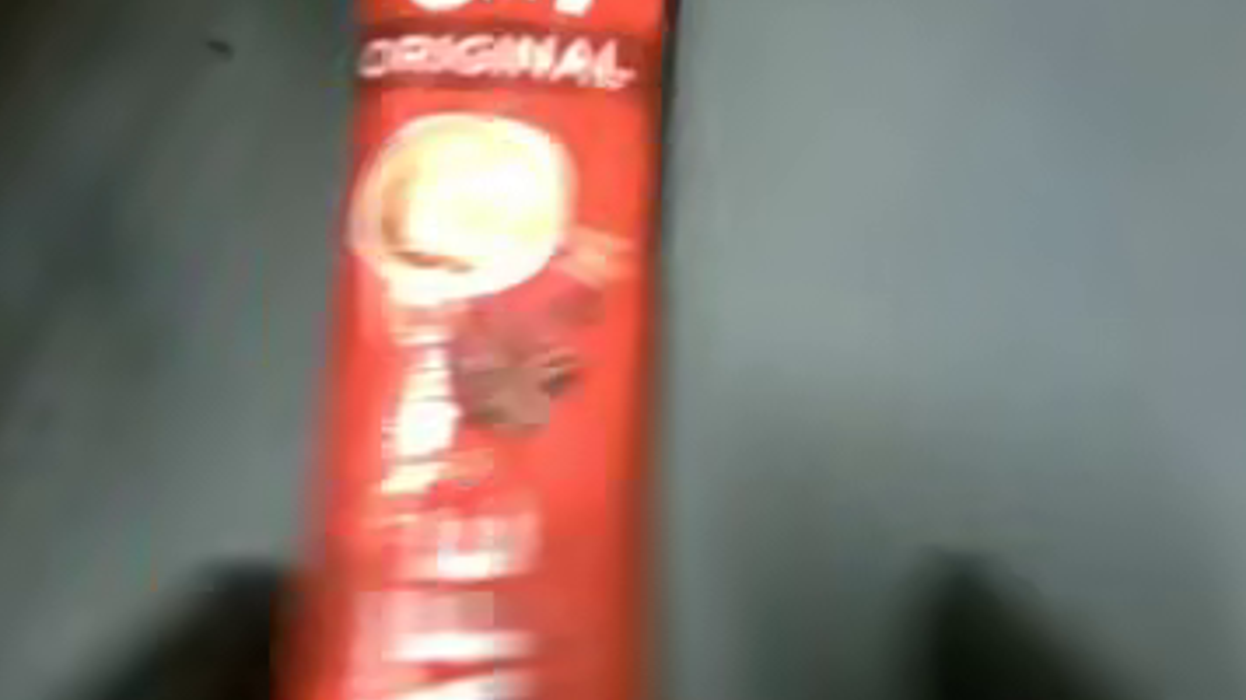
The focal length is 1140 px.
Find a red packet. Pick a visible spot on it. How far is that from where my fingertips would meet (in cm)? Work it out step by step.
Where the fingertips would meet: at (599, 618), depth ≈ 9.5 cm
Red packet: at (470, 614), depth ≈ 9.2 cm
Ahead = object depth - fingertip depth = 9.2 - 9.5 = -0.3 cm
Right of the fingertips ≈ -1.0 cm
Down from the fingertips ≈ -0.1 cm
Distance = sqrt(ahead^2 + right^2 + down^2) = sqrt((-0.3)^2 + (-1.0)^2 + (-0.1)^2) = 1.0 cm
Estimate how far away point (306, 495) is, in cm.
10.5
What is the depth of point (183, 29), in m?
0.116
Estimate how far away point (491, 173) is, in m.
0.102
